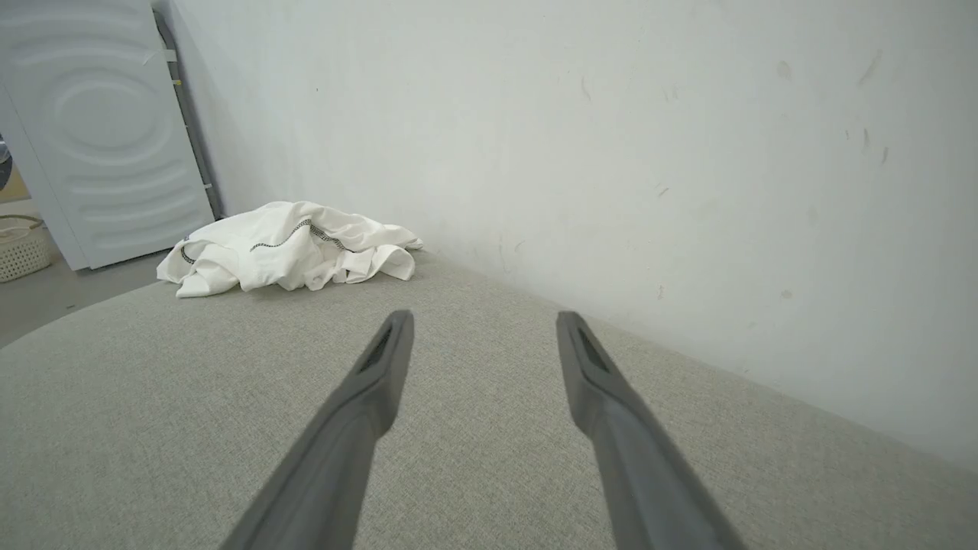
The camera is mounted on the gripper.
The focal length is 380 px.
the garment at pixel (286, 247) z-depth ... 40.4 centimeters
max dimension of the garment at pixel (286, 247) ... 29.9 centimeters
